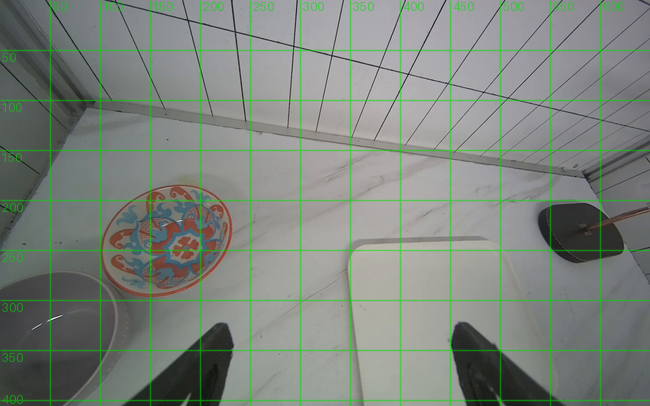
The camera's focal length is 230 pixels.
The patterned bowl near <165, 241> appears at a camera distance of 280 millimeters.
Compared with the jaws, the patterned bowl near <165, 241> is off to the left.
